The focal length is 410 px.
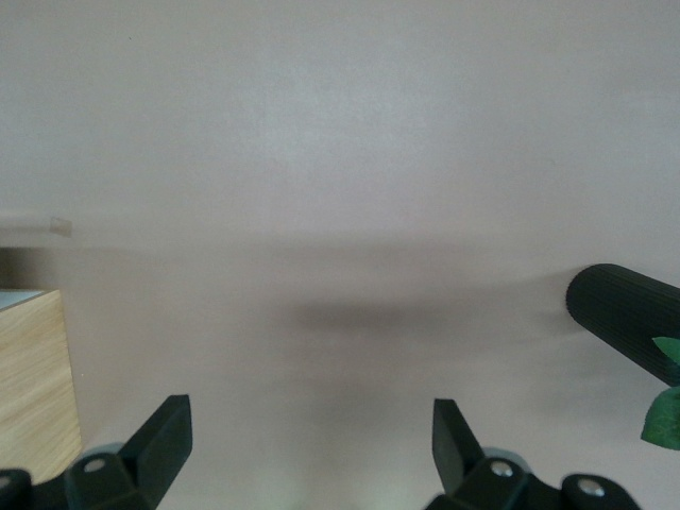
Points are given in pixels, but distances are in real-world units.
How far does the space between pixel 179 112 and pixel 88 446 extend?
1.695 ft

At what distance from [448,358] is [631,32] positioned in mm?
466

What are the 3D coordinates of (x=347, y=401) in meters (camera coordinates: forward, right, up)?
(0.595, 0.008, -0.209)

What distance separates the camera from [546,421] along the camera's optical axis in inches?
23.46

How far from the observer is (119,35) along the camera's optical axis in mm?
499

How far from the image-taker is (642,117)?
508 millimetres

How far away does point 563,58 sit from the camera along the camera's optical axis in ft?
1.629

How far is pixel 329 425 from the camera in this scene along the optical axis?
60.4cm

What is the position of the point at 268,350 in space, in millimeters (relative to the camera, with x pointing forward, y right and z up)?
(581, -105, -132)

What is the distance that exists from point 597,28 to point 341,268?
0.428 meters

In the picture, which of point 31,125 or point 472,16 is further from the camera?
point 31,125

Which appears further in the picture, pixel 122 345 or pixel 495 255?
pixel 122 345

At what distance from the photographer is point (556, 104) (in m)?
0.507

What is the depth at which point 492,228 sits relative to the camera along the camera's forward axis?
540mm

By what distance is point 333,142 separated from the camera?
0.521 meters

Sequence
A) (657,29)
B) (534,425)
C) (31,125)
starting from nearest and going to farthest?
(657,29), (31,125), (534,425)

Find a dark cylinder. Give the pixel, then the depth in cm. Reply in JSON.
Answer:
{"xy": [623, 318], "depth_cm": 44.2}

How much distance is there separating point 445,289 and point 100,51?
1.752ft
